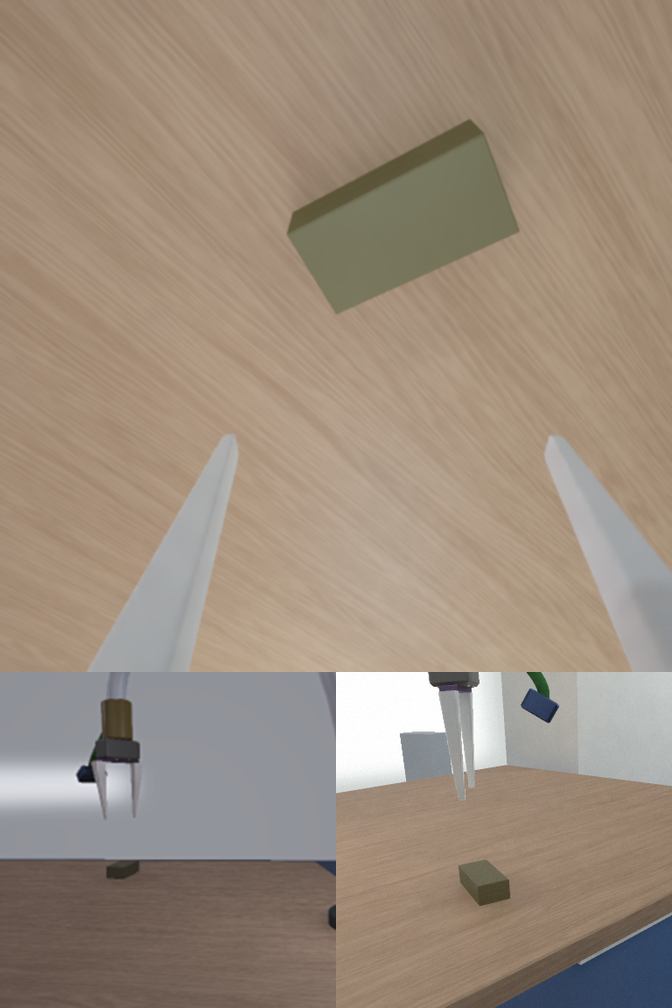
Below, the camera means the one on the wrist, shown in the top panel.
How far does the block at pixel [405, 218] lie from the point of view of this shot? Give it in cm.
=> Around 19.9 centimetres.
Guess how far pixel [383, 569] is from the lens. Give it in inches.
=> It's roughly 14.6 inches from the lens.
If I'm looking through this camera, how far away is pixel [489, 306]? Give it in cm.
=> Estimated at 25.0 centimetres.
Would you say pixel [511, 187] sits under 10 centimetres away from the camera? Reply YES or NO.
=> NO
